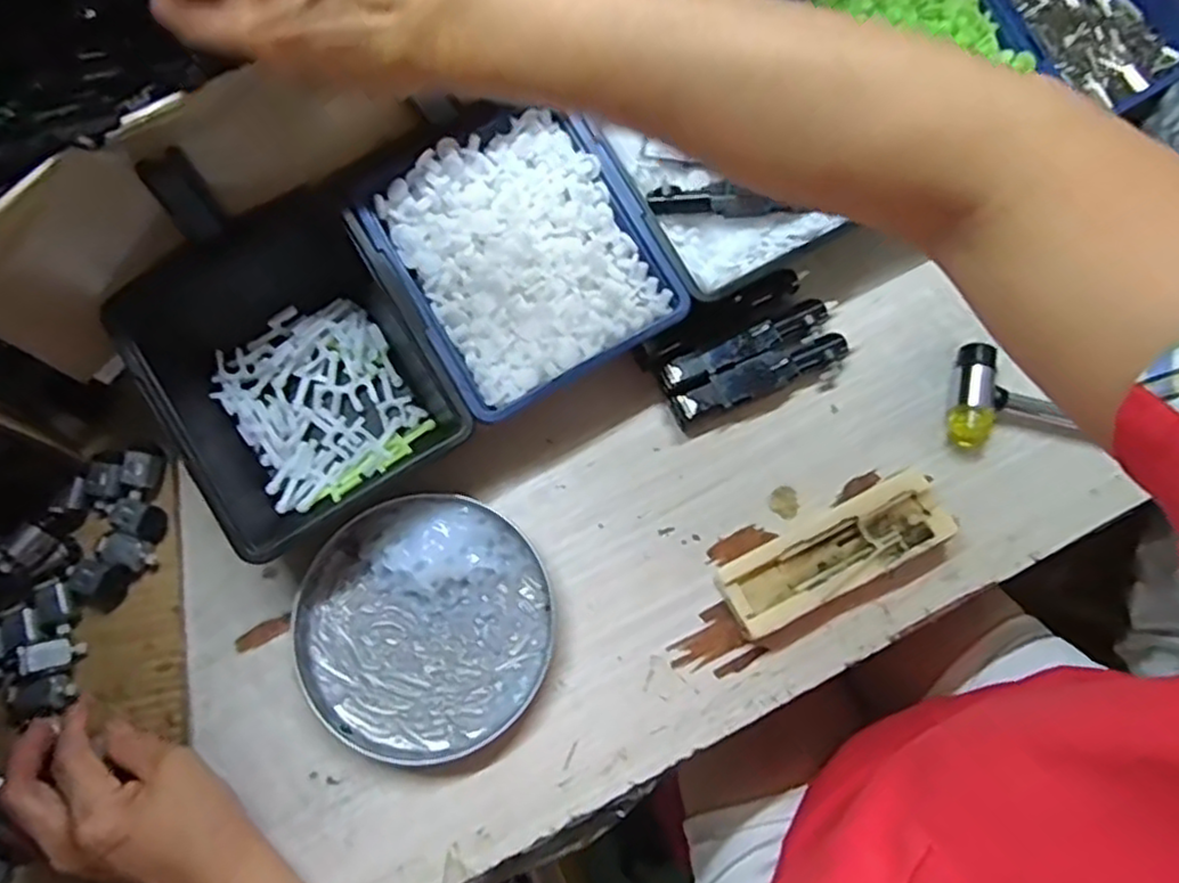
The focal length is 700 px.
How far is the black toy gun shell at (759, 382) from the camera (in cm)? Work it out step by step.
Edge pixels: (674, 415), (846, 339)
Physical span ~ 12.0 cm
Apparent span = sqrt((846 - 674)**2 + (415 - 339)**2) = 188 px
Depth = focal length * physical span / apparent span = 700 * 12.0 / 188 = 44.7 cm
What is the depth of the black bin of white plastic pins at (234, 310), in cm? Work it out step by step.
Edge pixels: (190, 244), (350, 512)
Physical span ~ 18.4 cm
Apparent span = sqrt((350 - 190)**2 + (512 - 244)**2) = 312 px
Depth = focal length * physical span / apparent span = 700 * 18.4 / 312 = 41.3 cm
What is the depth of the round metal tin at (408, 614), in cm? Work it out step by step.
Edge pixels: (423, 493), (423, 768)
Physical span ~ 15.8 cm
Apparent span = 768 - 493 = 275 px
Depth = focal length * physical span / apparent span = 700 * 15.8 / 275 = 40.2 cm
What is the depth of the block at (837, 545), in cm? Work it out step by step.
Edge pixels: (729, 608), (935, 500)
Physical span ~ 13.8 cm
Apparent span = sqrt((935 - 729)**2 + (608 - 500)**2) = 233 px
Depth = focal length * physical span / apparent span = 700 * 13.8 / 233 = 41.5 cm
